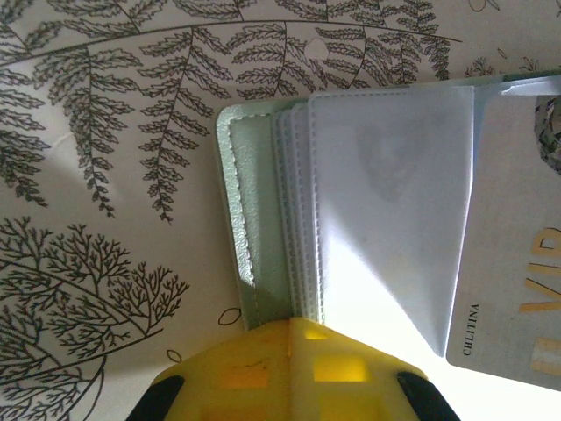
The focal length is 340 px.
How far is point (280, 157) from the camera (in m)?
0.082
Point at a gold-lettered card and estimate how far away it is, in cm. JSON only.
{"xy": [505, 329], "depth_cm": 9.7}
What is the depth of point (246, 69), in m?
0.085
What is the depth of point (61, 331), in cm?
7.4
